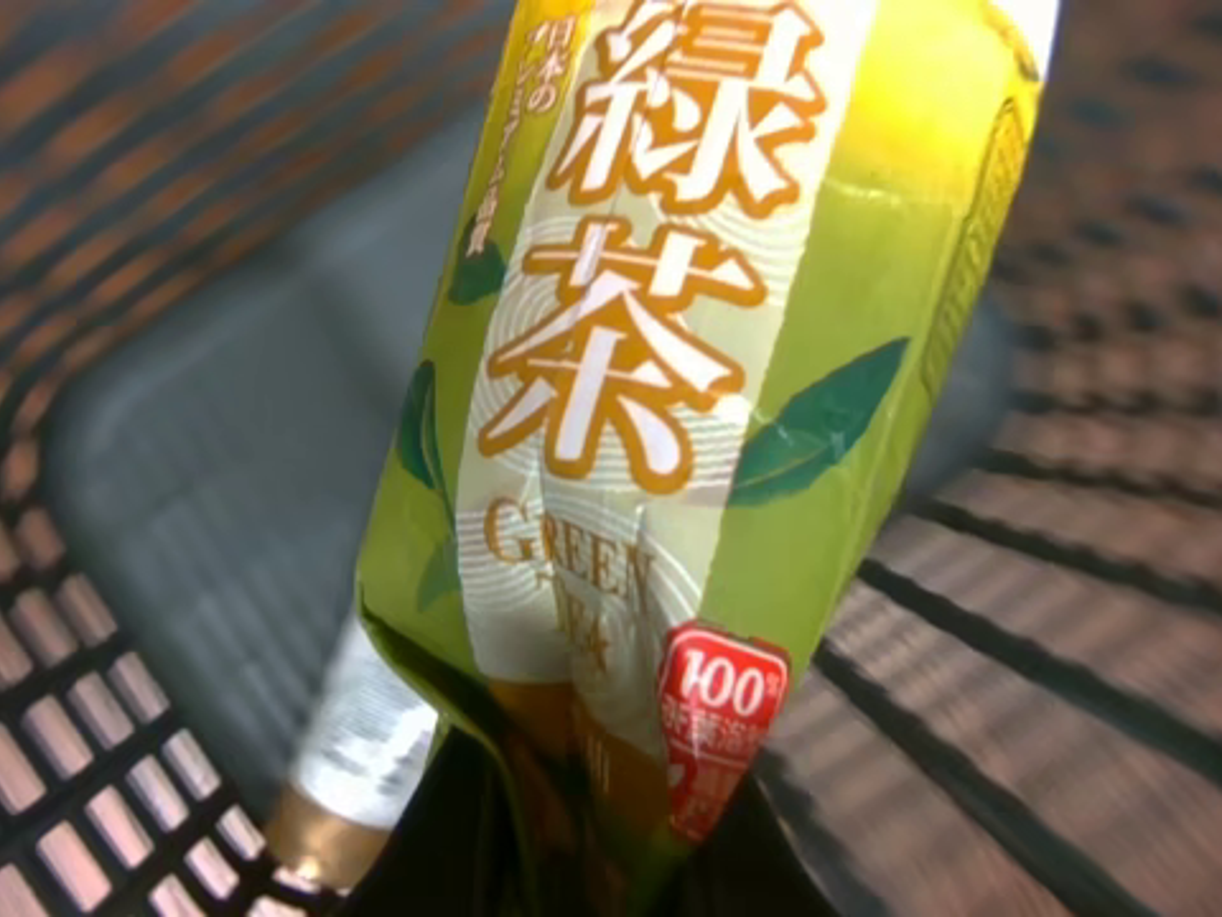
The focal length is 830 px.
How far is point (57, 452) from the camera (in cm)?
32.2
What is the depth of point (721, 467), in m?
0.068
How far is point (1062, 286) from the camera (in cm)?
29.4
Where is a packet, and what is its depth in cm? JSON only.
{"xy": [744, 177], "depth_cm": 7.0}
